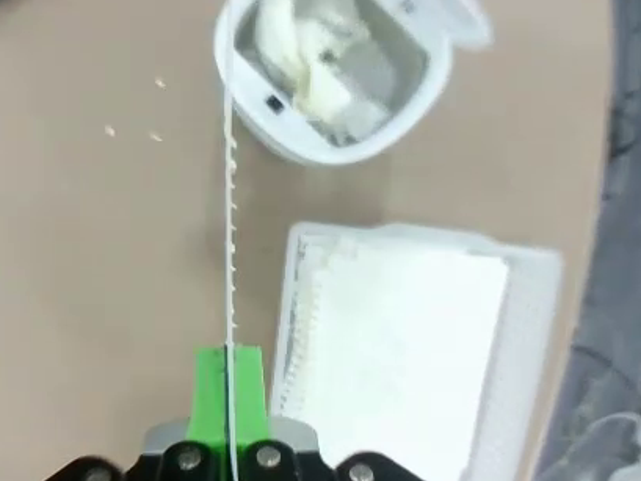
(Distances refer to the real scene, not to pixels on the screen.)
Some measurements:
What is the distance between the point at x=528, y=278 and the point at x=8, y=323, measured point to point? Reply in plain English.
=> approx 45 cm
How much distance separates the camera from the point at x=528, y=278? Reply in plain English.
=> Depth: 46 cm.
Roughly how far is the point at x=624, y=423 from the point at x=608, y=340 in the actual scene? Reply in plain English.
=> About 30 cm apart.
Say whether the point at x=624, y=423 is located less than 300 cm from the camera that shot this. Yes or no?
=> Yes
Are the camera and the point at x=8, y=323 separated by more than 23 cm? Yes or no?
=> Yes
